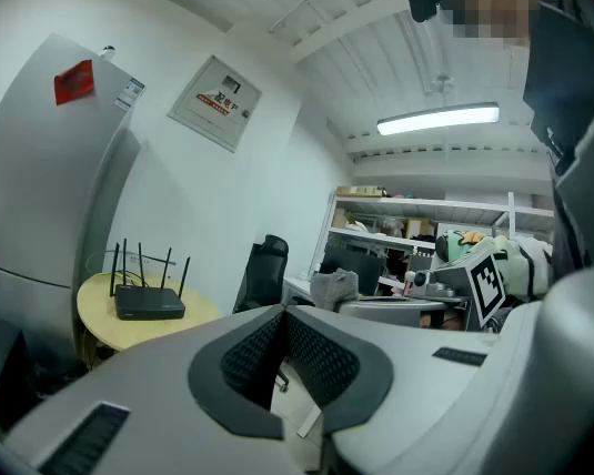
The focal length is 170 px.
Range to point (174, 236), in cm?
87.1
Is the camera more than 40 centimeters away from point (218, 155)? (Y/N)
Y.
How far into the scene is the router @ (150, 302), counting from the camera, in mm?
489
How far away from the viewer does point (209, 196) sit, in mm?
983
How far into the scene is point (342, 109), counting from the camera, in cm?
197.0
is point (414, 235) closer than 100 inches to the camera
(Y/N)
Y.
